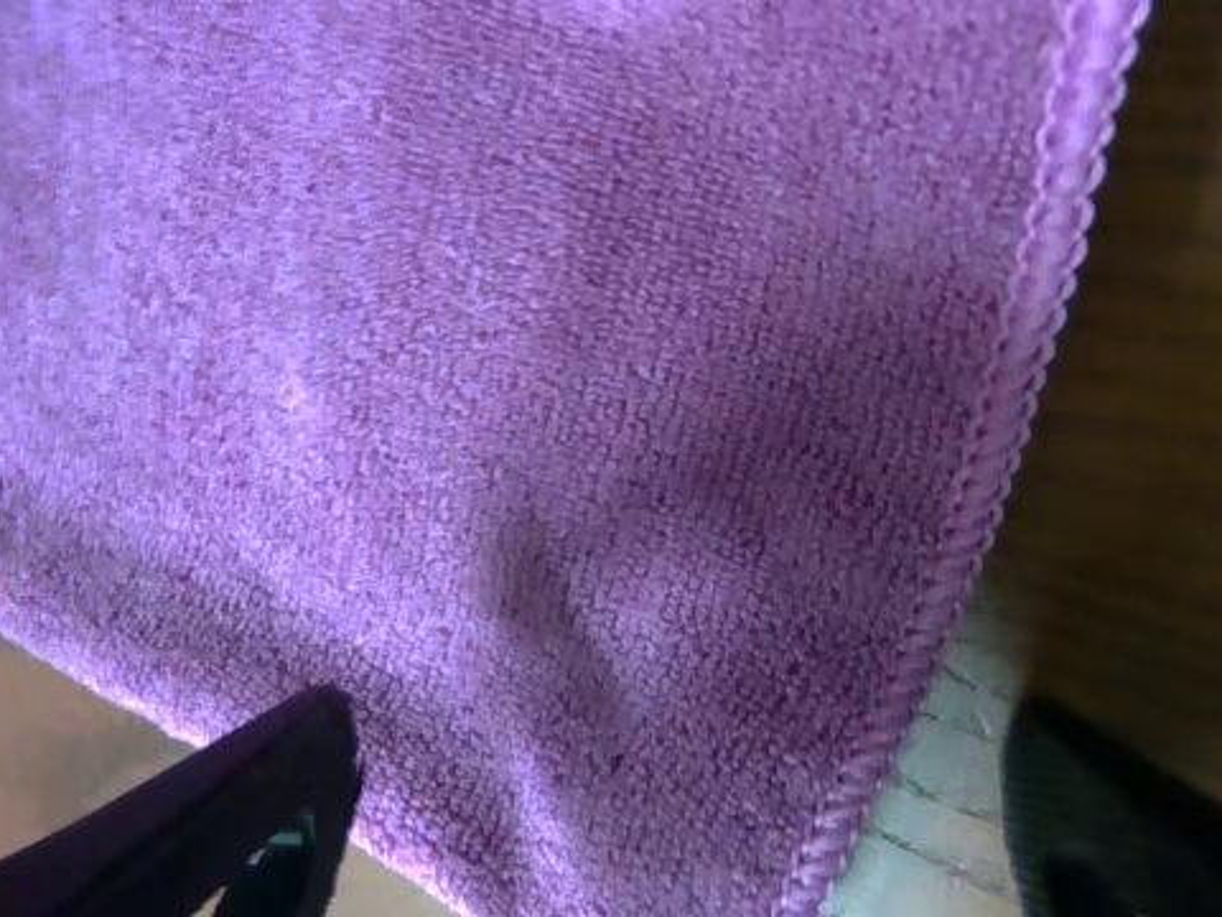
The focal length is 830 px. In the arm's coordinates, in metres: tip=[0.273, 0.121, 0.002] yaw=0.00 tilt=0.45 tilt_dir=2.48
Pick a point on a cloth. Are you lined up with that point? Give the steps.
Cloth: pixel (459, 332)
Spot straight below the gripper: (694, 729)
Gap right in the picture ≈ -0.034 m
Gap up in the picture ≈ 0.048 m
Picture right, in the arm's axes = (cos(yaw), sin(yaw)) = (cos(0.00), sin(0.00)) = (1.000, 0.000)
Picture up, in the arm's axes = (-sin(yaw), cos(yaw)) = (0.000, 1.000)
Move = gap right · picture right + gap up · picture up = -0.034 · (1.000, 0.000) + 0.048 · (0.000, 1.000) = (-0.034, 0.048) m
Target = tip + move = (0.273, 0.121) + (-0.034, 0.048) = (0.239, 0.169) m
Length of the move = √((-0.034)² + 0.048²) = 0.059 m
Lined up (within 0.02 m)? 0.059 ≥ 0.02, so no
